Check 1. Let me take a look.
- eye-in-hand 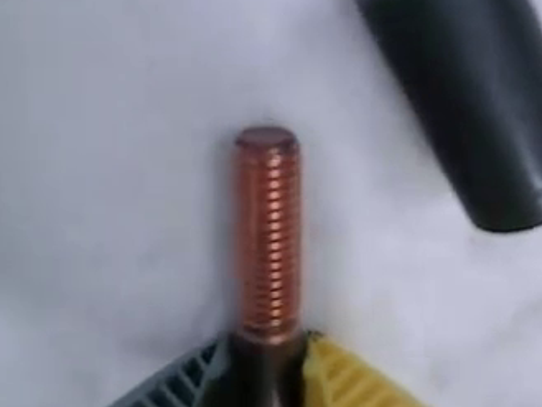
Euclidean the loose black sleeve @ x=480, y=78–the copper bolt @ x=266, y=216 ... 4 cm
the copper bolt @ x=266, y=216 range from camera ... 11 cm
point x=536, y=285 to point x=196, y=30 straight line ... 7 cm
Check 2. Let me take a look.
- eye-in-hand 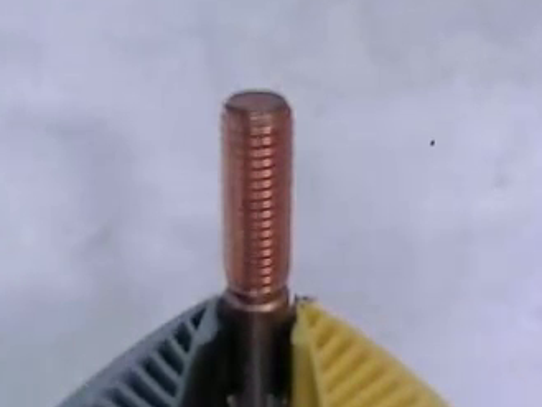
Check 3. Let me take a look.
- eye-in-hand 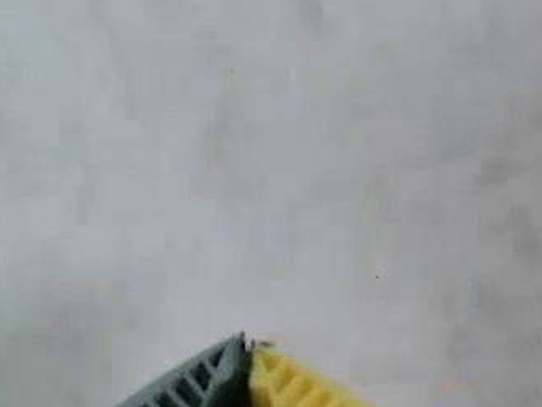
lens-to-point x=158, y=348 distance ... 18 cm
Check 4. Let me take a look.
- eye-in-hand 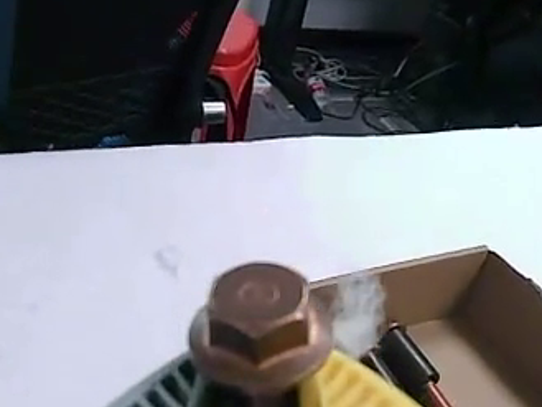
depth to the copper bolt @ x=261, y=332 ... 11 cm
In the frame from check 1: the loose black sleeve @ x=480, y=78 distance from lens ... 9 cm
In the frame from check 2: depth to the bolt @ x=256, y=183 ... 11 cm
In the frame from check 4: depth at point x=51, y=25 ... 75 cm
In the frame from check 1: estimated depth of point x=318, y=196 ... 12 cm
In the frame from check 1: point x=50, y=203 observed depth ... 12 cm
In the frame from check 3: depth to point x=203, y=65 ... 19 cm
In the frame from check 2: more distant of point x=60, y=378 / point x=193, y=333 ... point x=60, y=378
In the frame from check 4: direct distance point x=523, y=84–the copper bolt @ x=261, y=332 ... 181 cm
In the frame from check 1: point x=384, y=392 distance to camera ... 11 cm
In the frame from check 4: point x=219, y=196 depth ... 61 cm
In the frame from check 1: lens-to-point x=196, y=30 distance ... 10 cm
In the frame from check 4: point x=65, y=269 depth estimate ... 50 cm
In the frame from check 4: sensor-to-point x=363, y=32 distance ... 276 cm
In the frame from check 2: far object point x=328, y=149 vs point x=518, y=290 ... point x=518, y=290
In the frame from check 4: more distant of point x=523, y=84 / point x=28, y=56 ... point x=523, y=84
